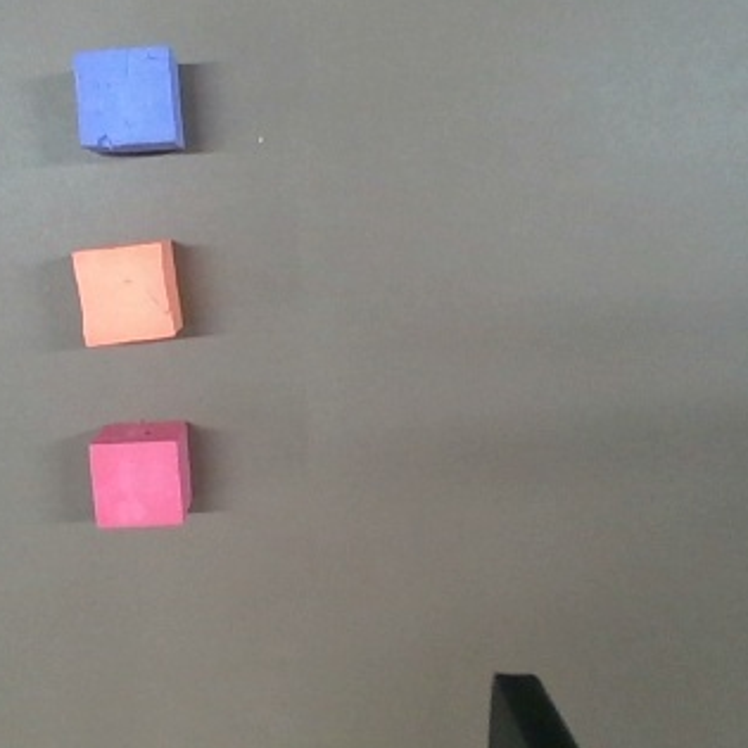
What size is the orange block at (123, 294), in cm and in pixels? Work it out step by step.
Actual size ≈ 6.4 cm
Edge pixels: (79, 301), (178, 287)
Size in the image = √((178 − 79)² + (301 − 287)²) = 100 px
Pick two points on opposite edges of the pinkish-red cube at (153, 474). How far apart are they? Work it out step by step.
Actual size ≈ 6.7 cm
Edge pixels: (92, 478), (191, 473)
Size in the image = √((191 − 92)² + (478 − 473)²) = 99 px
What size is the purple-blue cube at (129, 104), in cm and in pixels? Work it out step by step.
Actual size ≈ 6.4 cm
Edge pixels: (126, 49), (132, 154)
Size in the image = √((132 − 126)² + (154 − 49)²) = 105 px
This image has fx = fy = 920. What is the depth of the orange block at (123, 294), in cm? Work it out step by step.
Depth = focal length × actual size ÷ size in the image = 920 × 6.4 ÷ 100 = 58.9 cm
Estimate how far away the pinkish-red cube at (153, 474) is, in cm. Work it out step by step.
Depth = focal length × actual size ÷ size in the image = 920 × 6.7 ÷ 99 = 62.3 cm
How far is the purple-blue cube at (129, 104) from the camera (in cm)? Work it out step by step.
Depth = focal length × actual size ÷ size in the image = 920 × 6.4 ÷ 105 = 56.1 cm
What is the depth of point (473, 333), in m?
0.662
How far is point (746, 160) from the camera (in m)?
0.643
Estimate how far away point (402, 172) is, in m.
0.643
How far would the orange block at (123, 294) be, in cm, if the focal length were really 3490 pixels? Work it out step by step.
Depth = focal length × actual size ÷ size in the image = 3490 × 6.4 ÷ 100 = 223.4 cm
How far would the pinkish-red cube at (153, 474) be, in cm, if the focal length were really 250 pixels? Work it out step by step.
Depth = focal length × actual size ÷ size in the image = 250 × 6.7 ÷ 99 = 16.9 cm
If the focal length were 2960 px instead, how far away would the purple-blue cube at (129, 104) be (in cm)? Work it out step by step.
Depth = focal length × actual size ÷ size in the image = 2960 × 6.4 ÷ 105 = 180.4 cm
